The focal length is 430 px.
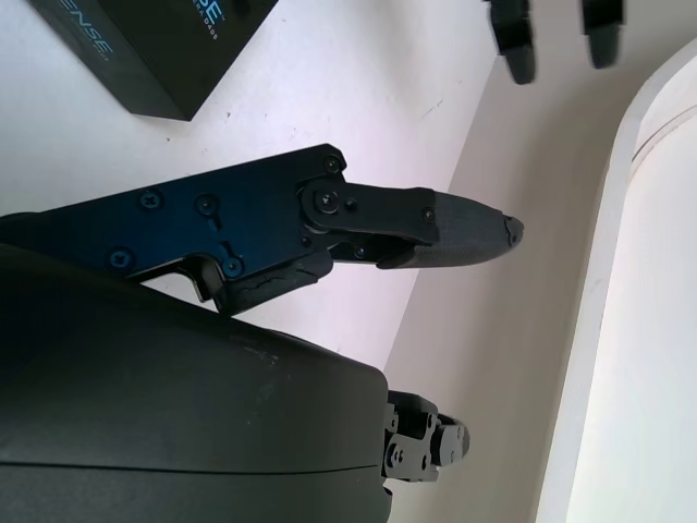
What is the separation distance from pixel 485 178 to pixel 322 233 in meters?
0.697

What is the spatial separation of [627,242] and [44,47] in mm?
707

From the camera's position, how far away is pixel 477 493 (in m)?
0.621

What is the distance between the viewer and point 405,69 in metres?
0.486

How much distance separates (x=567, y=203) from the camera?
26.68 inches

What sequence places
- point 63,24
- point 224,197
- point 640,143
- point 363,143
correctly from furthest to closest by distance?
point 640,143
point 363,143
point 63,24
point 224,197

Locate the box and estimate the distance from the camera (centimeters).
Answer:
(141,49), 16.2 centimeters

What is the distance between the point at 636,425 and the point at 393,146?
1.672 feet

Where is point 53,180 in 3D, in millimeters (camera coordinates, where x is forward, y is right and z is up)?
(180, -129, 35)

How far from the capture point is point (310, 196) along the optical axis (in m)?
0.087

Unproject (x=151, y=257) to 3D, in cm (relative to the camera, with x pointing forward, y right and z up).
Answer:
(7.2, -3.5, 0.1)

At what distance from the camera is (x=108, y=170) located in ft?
0.656

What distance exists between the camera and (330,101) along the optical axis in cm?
36.2

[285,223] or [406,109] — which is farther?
[406,109]

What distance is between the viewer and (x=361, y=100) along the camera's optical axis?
1.345 feet

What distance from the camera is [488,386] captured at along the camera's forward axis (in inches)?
25.66

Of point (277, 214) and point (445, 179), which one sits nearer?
point (277, 214)

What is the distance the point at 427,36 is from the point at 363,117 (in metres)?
0.183
